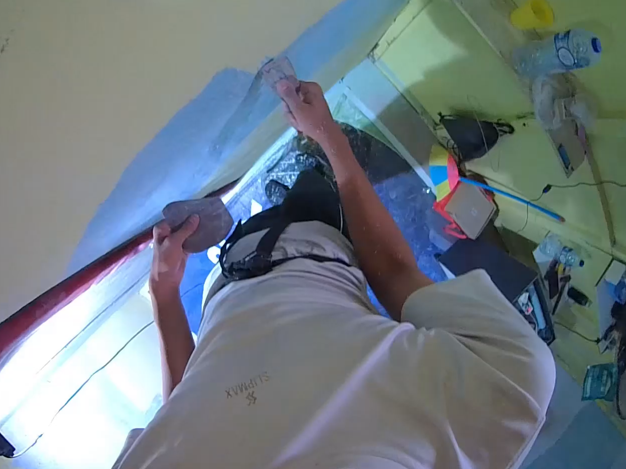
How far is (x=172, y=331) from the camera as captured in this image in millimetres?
429

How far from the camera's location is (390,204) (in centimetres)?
208.5

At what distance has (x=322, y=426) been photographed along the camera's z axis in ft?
0.583

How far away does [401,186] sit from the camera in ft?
6.678

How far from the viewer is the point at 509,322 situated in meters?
0.210

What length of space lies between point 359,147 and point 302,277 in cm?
173.1

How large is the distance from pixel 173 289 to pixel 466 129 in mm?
1518

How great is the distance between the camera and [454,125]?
5.008 feet

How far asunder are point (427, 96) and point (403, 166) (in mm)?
540

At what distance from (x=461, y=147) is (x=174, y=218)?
64.62 inches

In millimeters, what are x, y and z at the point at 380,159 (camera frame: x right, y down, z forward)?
(456, -495, 1984)

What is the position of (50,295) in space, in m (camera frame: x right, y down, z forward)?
(-0.422, 0.110, 0.358)

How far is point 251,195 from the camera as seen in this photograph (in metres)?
1.990

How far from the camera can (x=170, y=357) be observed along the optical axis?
16.44 inches

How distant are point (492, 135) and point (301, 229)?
3.852 feet

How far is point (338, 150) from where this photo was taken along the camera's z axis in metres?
0.471

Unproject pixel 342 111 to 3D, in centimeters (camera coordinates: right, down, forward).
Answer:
(20.7, -80.0, 189.5)
